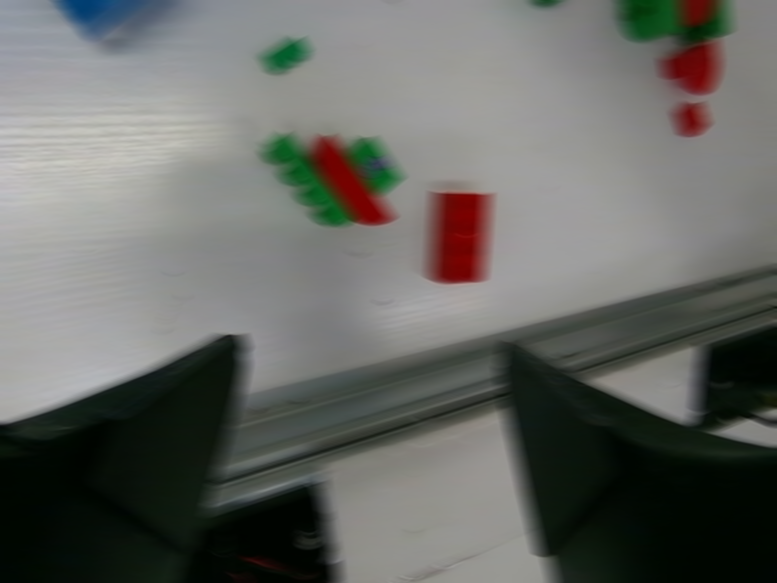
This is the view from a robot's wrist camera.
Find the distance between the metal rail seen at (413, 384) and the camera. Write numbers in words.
thirty-eight centimetres
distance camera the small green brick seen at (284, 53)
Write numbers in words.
twenty-eight centimetres
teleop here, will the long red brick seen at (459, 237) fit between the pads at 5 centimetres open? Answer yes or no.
yes
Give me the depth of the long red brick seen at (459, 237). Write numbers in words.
thirty-three centimetres
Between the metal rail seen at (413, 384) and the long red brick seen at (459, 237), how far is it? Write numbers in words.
twelve centimetres
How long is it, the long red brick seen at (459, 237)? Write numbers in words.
six centimetres
